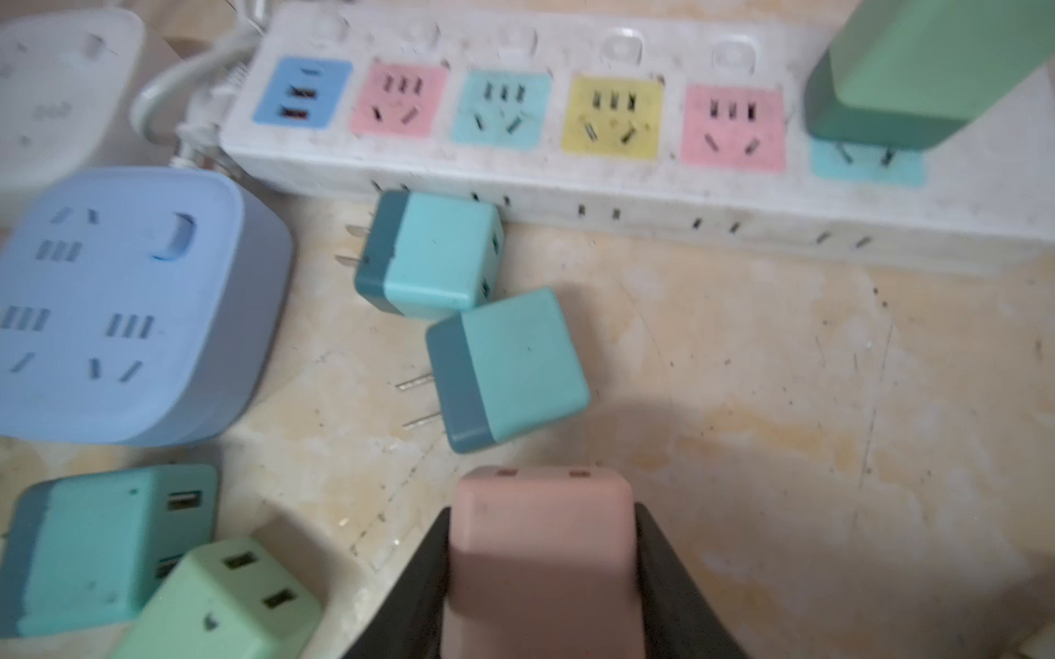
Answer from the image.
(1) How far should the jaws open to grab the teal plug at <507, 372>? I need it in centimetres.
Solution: 4.4 centimetres
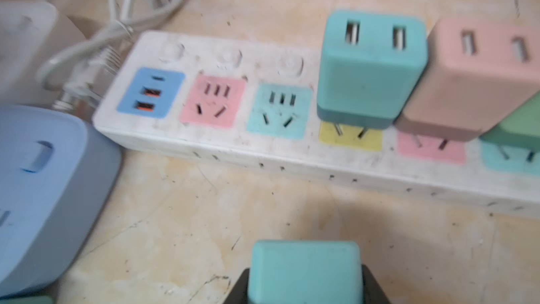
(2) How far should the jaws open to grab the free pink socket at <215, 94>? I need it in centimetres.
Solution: 3.3 centimetres
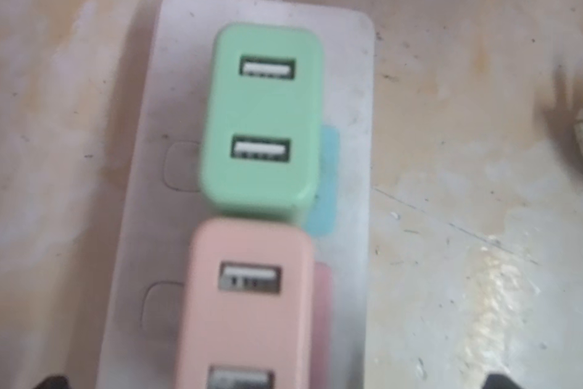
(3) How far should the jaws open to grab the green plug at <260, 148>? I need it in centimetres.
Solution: 2.4 centimetres
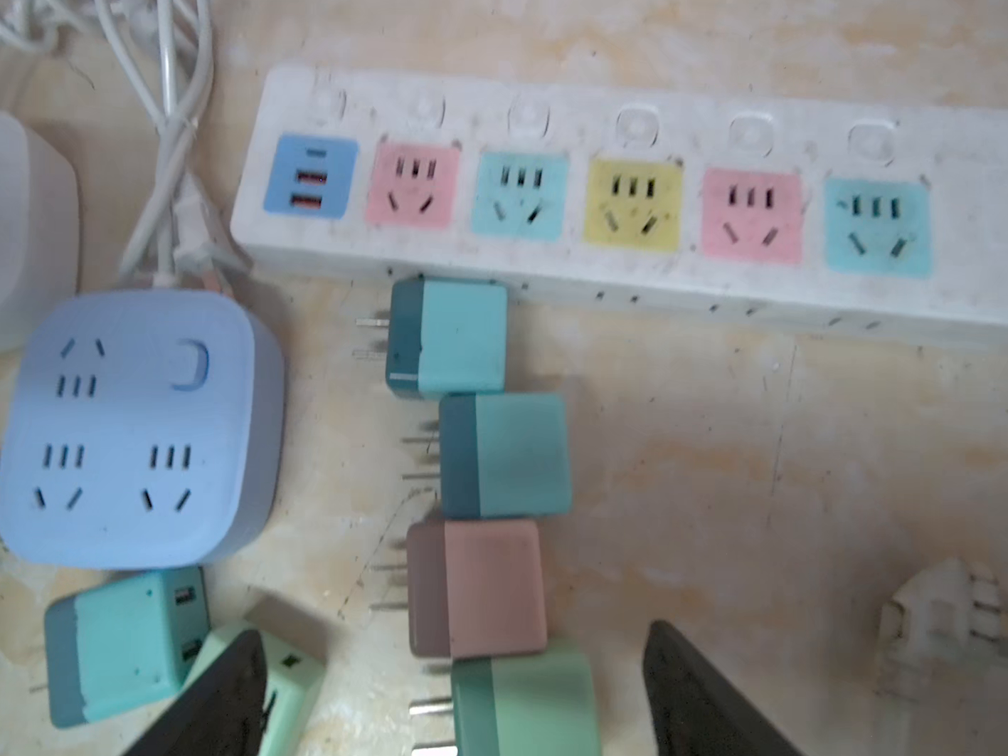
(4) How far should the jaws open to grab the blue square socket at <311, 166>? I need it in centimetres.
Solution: 3.4 centimetres
